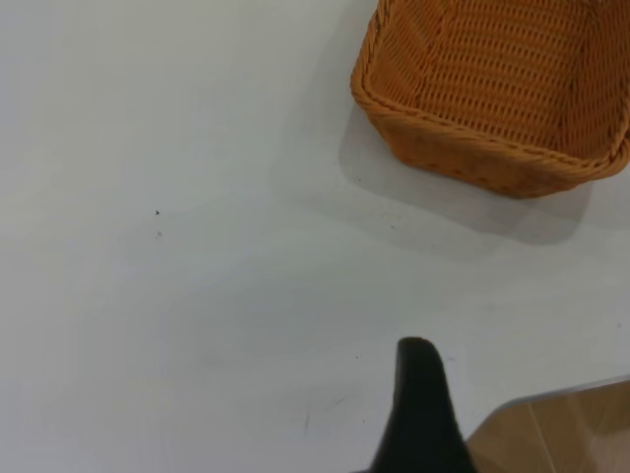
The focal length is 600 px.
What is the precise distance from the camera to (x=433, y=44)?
53.6 cm

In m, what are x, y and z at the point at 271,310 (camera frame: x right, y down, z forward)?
(-0.038, 0.051, 0.453)

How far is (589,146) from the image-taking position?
43.7cm

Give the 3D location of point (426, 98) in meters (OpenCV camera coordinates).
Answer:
(0.090, -0.125, 0.519)

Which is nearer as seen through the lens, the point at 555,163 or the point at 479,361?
the point at 555,163

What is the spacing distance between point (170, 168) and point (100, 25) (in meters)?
0.191

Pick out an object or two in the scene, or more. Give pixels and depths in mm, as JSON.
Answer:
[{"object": "brown floor", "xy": [561, 434], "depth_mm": 405}]

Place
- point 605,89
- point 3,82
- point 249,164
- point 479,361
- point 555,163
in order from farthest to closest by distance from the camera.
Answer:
point 3,82 > point 249,164 > point 605,89 > point 479,361 > point 555,163

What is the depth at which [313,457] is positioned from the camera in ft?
1.326

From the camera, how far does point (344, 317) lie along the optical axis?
1.469ft

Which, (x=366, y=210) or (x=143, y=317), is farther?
(x=366, y=210)

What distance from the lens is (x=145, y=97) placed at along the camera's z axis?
1.813 ft

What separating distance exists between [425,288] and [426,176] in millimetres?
101

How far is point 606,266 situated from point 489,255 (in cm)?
8.6

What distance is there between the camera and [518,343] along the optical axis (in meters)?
0.434

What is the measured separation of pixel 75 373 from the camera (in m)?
0.438

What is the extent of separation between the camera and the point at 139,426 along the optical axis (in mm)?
419
